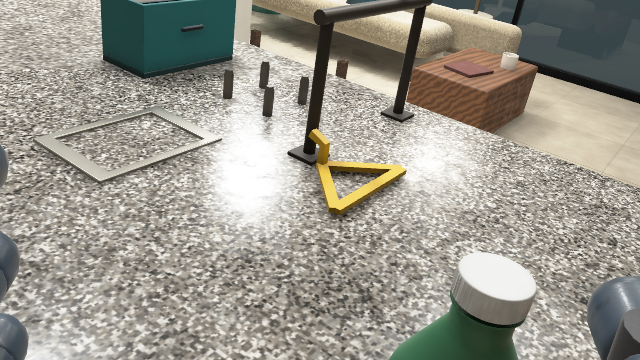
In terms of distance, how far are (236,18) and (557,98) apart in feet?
9.31

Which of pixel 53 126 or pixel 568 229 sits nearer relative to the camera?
pixel 568 229

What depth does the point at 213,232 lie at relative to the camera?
2.239 ft

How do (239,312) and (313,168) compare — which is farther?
(313,168)

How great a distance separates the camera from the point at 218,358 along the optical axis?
513mm

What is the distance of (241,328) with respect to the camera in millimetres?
550

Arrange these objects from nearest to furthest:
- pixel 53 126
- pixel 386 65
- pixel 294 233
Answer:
pixel 294 233 < pixel 53 126 < pixel 386 65

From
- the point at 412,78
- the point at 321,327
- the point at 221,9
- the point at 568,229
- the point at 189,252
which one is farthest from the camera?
the point at 412,78

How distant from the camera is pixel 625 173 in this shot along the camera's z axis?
3.36m

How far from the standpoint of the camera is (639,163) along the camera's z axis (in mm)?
3528

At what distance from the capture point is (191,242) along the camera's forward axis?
0.66 m

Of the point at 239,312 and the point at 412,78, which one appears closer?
the point at 239,312

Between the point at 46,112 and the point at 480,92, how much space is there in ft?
9.00

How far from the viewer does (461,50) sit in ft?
14.03

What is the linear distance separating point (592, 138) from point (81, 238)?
380.8 cm

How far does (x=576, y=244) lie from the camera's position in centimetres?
77.4

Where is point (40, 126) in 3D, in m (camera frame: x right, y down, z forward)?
(-0.423, -0.081, 0.862)

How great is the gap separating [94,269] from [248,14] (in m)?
2.46

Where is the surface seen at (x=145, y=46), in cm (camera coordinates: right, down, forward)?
(-32.6, -25.0, 106.4)

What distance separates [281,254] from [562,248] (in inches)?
15.01

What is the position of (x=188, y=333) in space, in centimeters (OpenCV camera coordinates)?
(-12.4, 14.4, 53.5)

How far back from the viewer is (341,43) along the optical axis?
198.68 inches

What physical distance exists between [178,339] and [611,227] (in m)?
0.64
